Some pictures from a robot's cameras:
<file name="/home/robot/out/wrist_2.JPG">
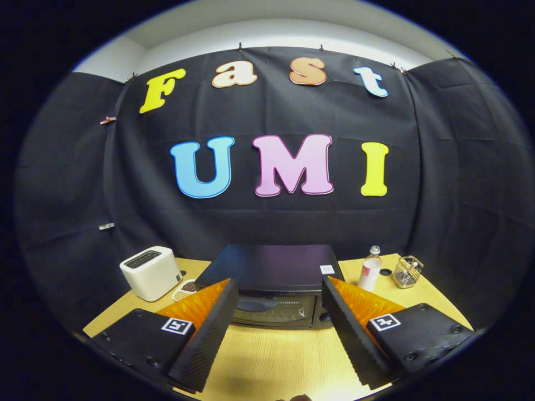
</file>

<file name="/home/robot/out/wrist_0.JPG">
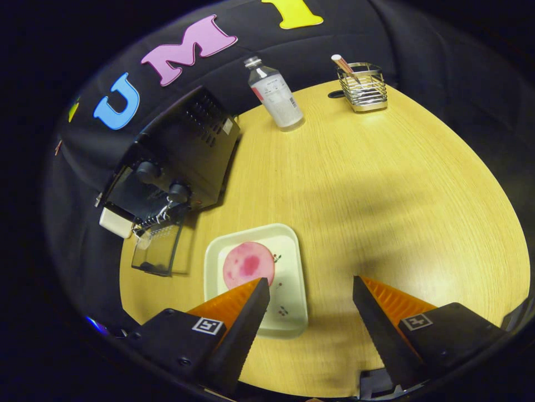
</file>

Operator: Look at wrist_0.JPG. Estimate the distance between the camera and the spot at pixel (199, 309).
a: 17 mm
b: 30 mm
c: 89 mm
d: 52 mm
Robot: c
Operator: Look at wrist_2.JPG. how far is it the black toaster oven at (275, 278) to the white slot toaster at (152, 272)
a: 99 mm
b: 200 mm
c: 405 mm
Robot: c
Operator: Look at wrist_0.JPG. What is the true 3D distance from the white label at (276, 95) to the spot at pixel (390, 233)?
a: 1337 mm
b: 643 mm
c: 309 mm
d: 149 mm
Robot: c
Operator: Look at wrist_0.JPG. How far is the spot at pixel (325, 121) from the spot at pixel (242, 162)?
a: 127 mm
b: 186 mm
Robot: b
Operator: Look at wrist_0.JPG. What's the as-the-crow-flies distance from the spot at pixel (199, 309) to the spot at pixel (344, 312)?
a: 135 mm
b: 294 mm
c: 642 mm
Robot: a
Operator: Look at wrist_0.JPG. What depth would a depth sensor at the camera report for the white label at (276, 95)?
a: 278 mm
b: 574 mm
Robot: a
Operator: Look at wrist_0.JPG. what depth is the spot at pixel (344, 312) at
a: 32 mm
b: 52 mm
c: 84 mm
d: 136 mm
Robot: d
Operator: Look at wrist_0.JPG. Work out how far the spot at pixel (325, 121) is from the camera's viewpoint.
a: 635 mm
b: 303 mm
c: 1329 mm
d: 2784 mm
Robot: b
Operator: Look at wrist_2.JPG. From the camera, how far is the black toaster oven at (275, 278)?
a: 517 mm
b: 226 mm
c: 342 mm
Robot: c
